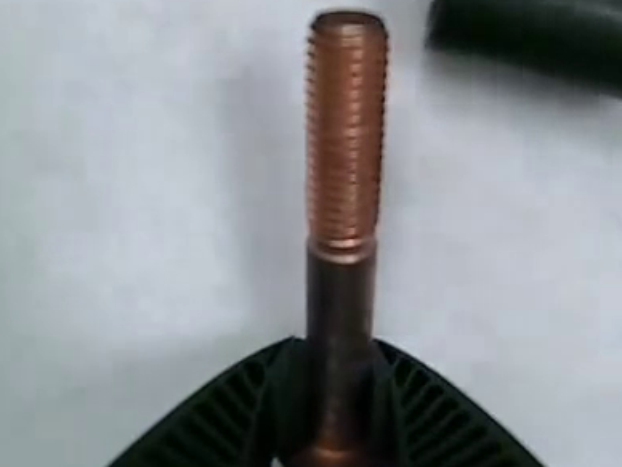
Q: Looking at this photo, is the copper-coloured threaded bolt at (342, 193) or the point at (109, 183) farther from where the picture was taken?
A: point at (109, 183)
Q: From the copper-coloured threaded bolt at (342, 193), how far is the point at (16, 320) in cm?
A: 7
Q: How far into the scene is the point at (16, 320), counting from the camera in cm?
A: 13
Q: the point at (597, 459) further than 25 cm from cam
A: No
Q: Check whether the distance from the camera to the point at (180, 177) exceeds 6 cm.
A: Yes
